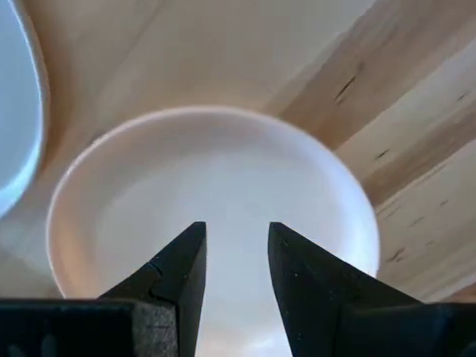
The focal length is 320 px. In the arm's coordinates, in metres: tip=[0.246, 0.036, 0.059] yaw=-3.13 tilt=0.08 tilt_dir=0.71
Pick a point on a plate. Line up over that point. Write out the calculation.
Plate: pixel (215, 165)
Where the gripper would land: (239, 164)
Gap right in the picture ≈ -0.013 m
Gap up in the picture ≈ -0.001 m
Picture right, in the arm's axes = (cos(yaw), sin(yaw)) = (cos(-3.13), sin(-3.13)) = (-1.000, -0.012)
Picture up, in the arm's axes = (-sin(yaw), cos(yaw)) = (0.012, -1.000)
Move = gap right × picture right + gap up × picture up = -0.013 × (-1.000, -0.012) + (-0.001) × (0.012, -1.000) = (0.013, 0.001) m
Goal = tip + move = (0.246, 0.036) + (0.013, 0.001) = (0.259, 0.037) m
Length of the move = √(0.013² + 0.001²) = 0.013 m
Lined up before the move (within 0.02 m)? 0.013 < 0.02, so yes
